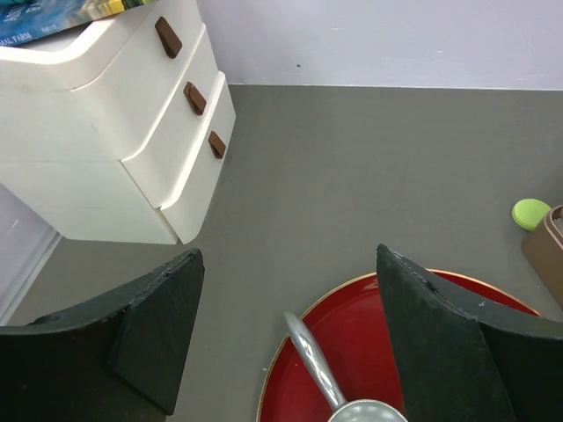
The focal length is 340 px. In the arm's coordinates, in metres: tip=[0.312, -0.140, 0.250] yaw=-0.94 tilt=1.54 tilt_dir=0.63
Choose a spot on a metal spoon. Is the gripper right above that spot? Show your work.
Metal spoon: at (327, 384)
Going straight down, the gripper lands at: (306, 369)
Offset right in the picture ~ 0.018 m
Offset up in the picture ~ -0.012 m
Picture right, in the arm's axes = (cos(yaw), sin(yaw)) = (cos(-0.94), sin(-0.94)) = (0.590, -0.808)
Picture up, in the arm's axes = (-sin(yaw), cos(yaw)) = (0.808, 0.590)
Move = offset right * picture right + offset up * picture up = 0.018 * (0.590, -0.808) + (-0.012) * (0.808, 0.590) = (0.001, -0.022) m
Target = tip + move = (0.312, -0.140) + (0.001, -0.022) = (0.313, -0.162) m
Length of the move = sqrt(0.001**2 + (-0.022)**2) = 0.022 m
Lined up (within 0.02 m)? 0.022 >= 0.02, so no
